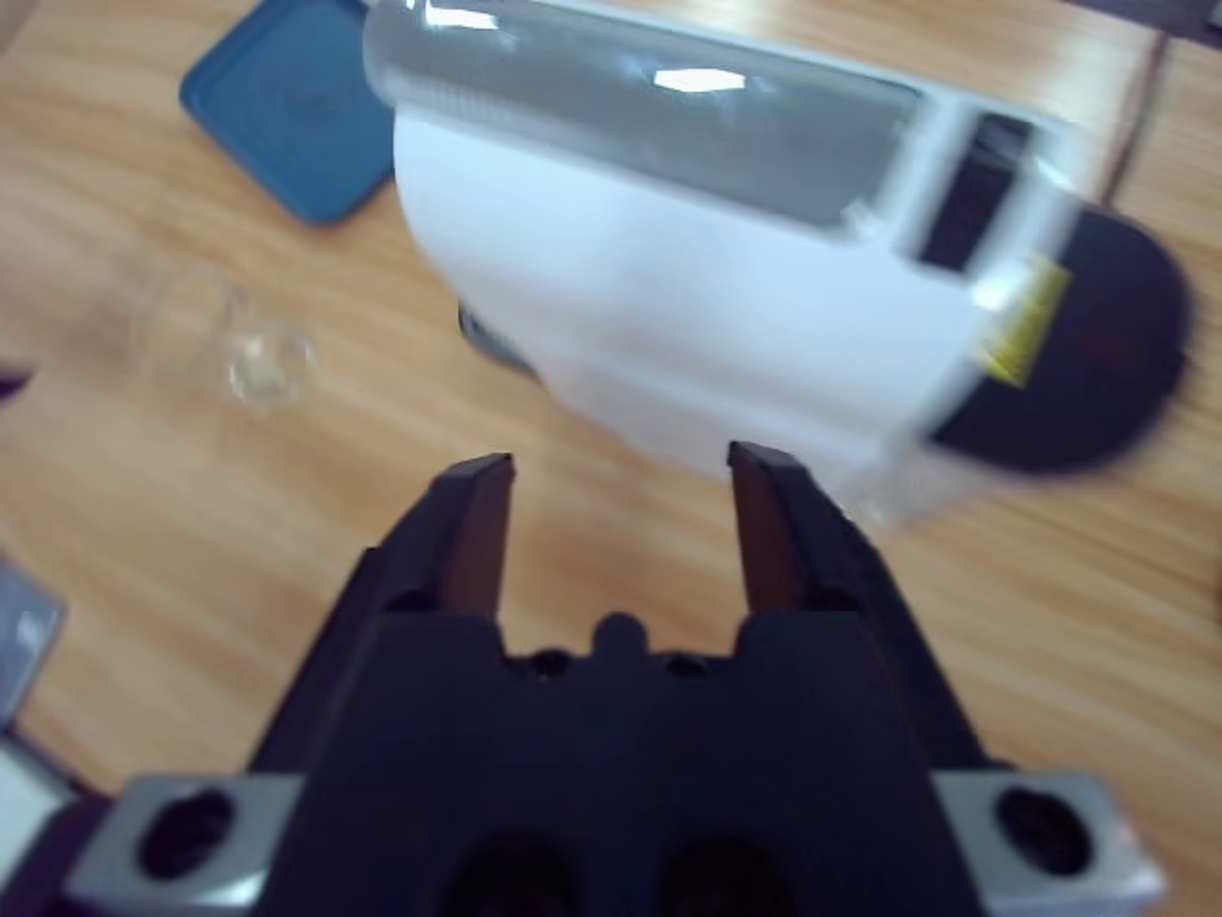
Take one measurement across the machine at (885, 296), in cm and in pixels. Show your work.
Real size: about 26.0 cm
Edge pixels: (396, 169), (1184, 374)
Apparent size = sqrt((1184 - 396)^2 + (374 - 169)^2) = 814 px
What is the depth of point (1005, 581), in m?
0.33
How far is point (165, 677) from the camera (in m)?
0.39
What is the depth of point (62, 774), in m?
0.38
